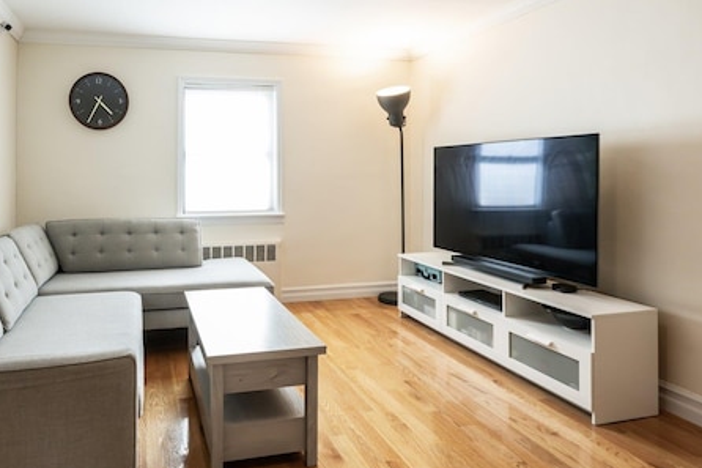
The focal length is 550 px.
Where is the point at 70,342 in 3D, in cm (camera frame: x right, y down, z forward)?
(-125, 48, 244)

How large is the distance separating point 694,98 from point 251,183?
346 centimetres

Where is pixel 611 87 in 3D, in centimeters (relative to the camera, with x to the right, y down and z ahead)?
(146, -82, 312)

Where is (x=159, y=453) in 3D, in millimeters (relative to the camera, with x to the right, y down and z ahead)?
(-816, 927, 2389)

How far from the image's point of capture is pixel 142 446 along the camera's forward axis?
2.44 meters

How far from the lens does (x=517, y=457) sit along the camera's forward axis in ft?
7.93

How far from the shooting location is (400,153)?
5.32 metres

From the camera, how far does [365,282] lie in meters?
5.36

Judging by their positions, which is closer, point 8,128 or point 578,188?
point 578,188

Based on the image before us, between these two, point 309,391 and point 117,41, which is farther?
point 117,41

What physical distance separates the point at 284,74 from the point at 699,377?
12.4 ft

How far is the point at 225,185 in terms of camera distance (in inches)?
194

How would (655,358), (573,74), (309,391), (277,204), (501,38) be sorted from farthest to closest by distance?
(277,204), (501,38), (573,74), (655,358), (309,391)

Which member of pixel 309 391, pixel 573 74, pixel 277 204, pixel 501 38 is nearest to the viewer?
pixel 309 391

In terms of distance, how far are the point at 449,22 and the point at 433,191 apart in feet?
4.39

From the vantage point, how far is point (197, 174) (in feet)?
15.9

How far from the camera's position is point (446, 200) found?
13.8 feet

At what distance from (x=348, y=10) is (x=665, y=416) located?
310 cm

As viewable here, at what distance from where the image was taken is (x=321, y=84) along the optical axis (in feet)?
16.6

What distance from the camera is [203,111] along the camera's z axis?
15.8ft

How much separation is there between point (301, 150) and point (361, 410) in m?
2.79

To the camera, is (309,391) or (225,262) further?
(225,262)

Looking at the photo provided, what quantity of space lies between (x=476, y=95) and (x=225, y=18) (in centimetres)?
201
